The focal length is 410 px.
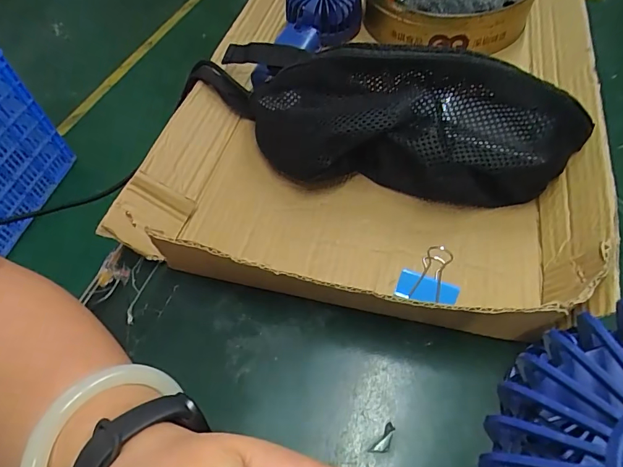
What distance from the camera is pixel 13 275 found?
266mm

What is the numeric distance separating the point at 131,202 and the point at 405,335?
232mm

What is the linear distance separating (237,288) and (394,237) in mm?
130

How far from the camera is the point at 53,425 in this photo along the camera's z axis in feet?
0.599

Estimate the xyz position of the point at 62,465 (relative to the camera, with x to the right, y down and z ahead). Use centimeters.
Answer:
(-10.8, 10.0, 17.8)

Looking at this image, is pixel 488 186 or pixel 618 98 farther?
pixel 618 98

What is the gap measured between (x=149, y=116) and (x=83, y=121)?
0.217m

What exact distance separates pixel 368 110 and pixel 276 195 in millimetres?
108

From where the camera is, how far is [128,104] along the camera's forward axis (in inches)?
56.02

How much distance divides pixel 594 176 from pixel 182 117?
0.349 metres

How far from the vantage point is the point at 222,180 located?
1.243 ft

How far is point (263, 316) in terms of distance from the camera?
0.302 metres

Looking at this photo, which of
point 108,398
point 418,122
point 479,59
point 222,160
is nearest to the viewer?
point 108,398

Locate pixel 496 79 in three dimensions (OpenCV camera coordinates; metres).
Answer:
(0.130, -0.109, 0.290)

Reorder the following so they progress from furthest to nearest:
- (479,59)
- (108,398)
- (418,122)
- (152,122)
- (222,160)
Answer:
(152,122), (222,160), (418,122), (479,59), (108,398)

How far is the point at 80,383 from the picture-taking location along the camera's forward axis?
19.2cm

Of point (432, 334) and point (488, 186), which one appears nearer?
point (432, 334)

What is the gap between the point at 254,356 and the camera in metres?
0.286

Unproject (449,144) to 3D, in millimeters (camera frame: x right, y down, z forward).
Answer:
(106, -68, 318)

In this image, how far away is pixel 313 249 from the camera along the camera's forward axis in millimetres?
335

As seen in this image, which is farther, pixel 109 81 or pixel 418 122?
pixel 109 81

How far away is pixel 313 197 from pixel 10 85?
111.1 cm

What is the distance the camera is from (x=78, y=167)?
1.344 meters
